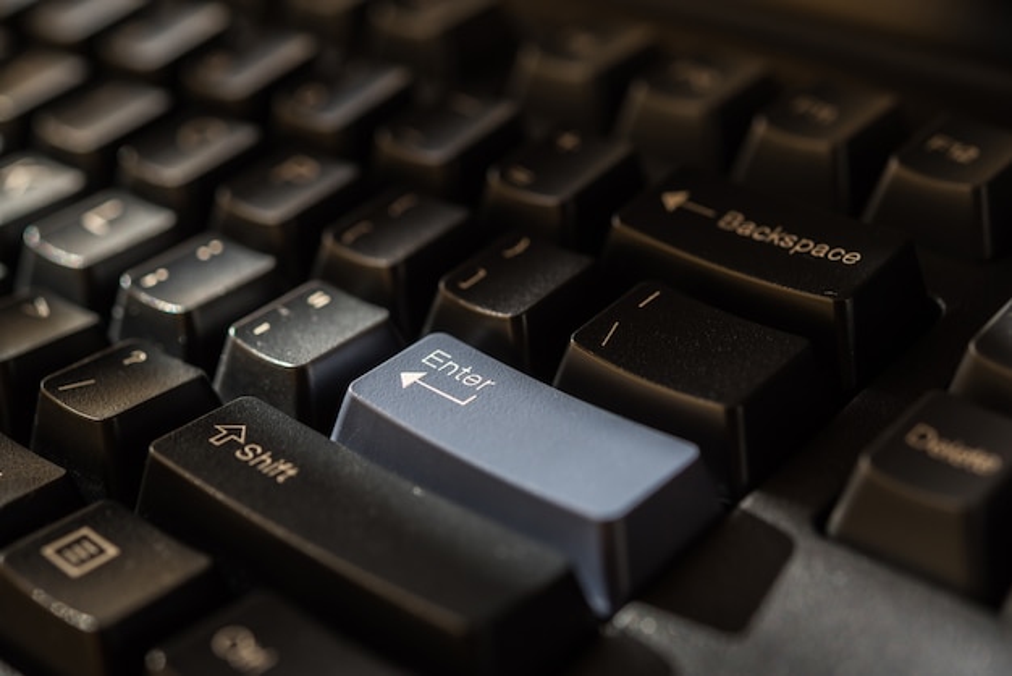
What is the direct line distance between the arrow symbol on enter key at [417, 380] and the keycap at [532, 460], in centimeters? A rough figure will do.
2 centimeters.
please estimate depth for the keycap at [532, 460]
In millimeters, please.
191 millimeters.
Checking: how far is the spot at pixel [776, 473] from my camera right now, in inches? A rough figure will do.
8 inches.
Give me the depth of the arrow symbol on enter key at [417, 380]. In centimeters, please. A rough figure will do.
20 centimeters.
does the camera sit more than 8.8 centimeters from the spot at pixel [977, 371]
Yes.
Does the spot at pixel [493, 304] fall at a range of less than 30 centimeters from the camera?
Yes.
